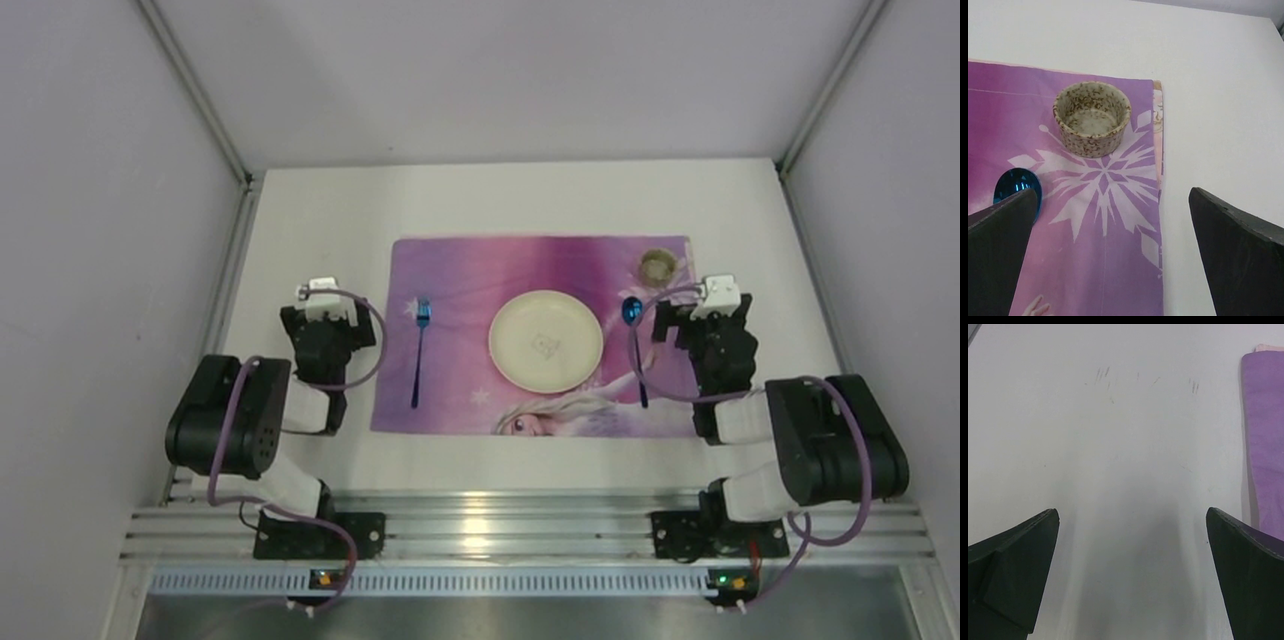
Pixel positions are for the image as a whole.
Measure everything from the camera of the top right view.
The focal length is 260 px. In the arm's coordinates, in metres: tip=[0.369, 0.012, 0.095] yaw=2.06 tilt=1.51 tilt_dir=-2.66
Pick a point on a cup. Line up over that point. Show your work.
Cup: pixel (1092, 117)
Going straight down, the gripper lands at: (1105, 239)
Error right in the image ≈ -0.018 m
Error up in the image ≈ 0.128 m
Image right, in the arm's axes = (cos(yaw), sin(yaw)) = (cos(2.06), sin(2.06)) = (-0.470, 0.883)
Image up, in the arm's axes = (-sin(yaw), cos(yaw)) = (-0.883, -0.470)
Move = error right × image right + error up × image up = -0.018 × (-0.470, 0.883) + 0.128 × (-0.883, -0.470) = (-0.105, -0.076) m
New position = tip + move = (0.369, 0.012) + (-0.105, -0.076) = (0.264, -0.064) m
Distance to move = √((-0.105)² + (-0.076)²) = 0.130 m
Already lined up (within 0.02 m)? 0.130 ≥ 0.02, so no
